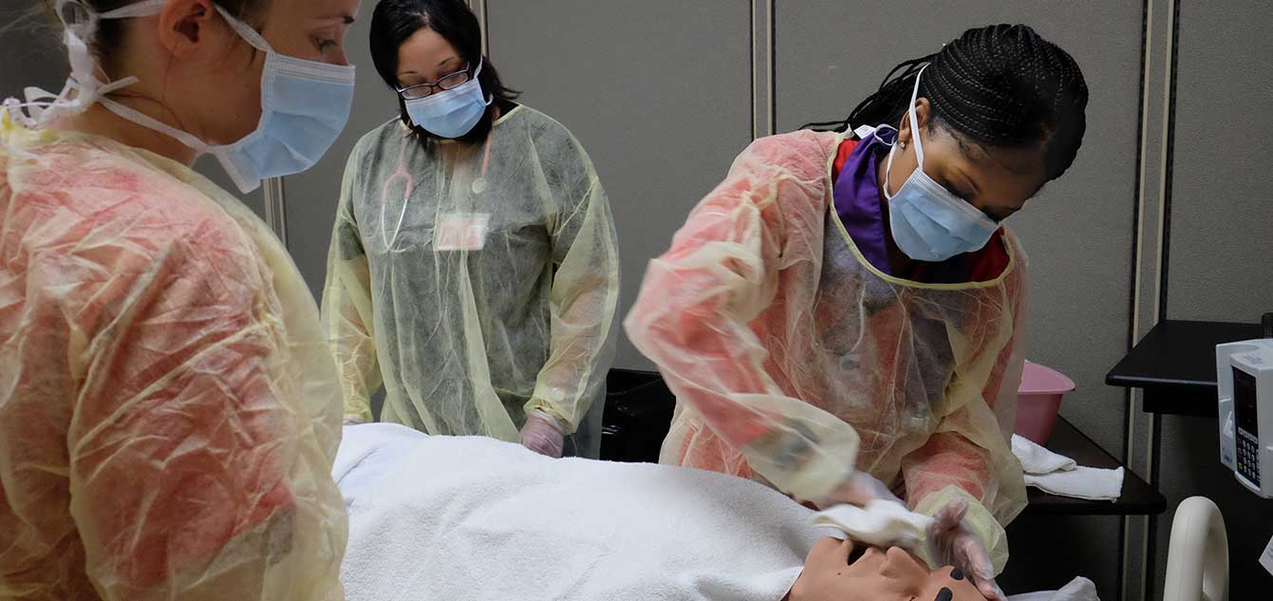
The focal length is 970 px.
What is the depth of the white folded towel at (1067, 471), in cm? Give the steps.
Endpoints: (1011, 452), (1122, 486)
Physical size ≈ 24.0 cm
Apparent size = √((1122 - 1011)² + (486 - 452)²) = 116 px
Distance = focal length · physical size / apparent size = 970 · 24.0 / 116 = 200.7 cm
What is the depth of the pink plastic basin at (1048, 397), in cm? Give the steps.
Endpoints: (1052, 368), (1019, 435)
Physical size ≈ 17.1 cm
Apparent size = √((1052 - 1019)² + (435 - 368)²) = 75 px
Distance = focal length · physical size / apparent size = 970 · 17.1 / 75 = 221.2 cm
